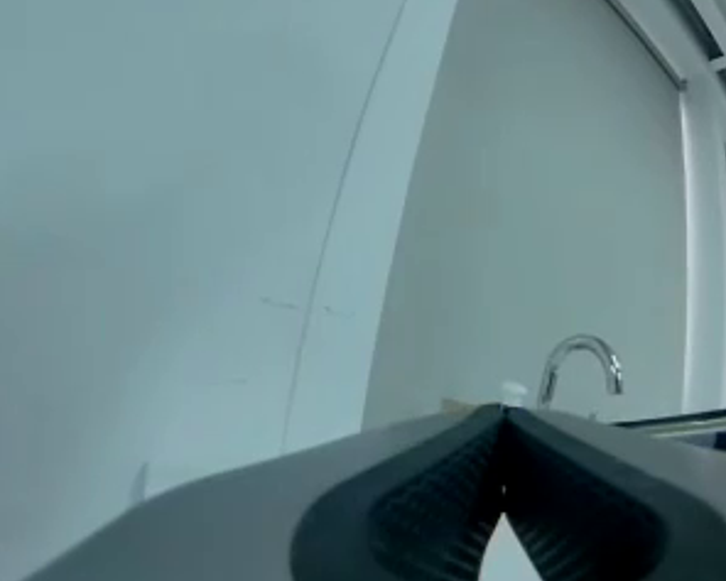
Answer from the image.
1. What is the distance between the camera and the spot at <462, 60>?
767 mm
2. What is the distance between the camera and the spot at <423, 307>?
729 mm
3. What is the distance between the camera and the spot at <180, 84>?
418 mm
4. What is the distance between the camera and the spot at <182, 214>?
428 mm
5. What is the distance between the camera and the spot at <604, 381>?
969 mm
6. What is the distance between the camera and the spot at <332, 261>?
490 mm
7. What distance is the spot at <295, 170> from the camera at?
471 mm
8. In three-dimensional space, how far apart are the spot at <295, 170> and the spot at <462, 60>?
587 mm
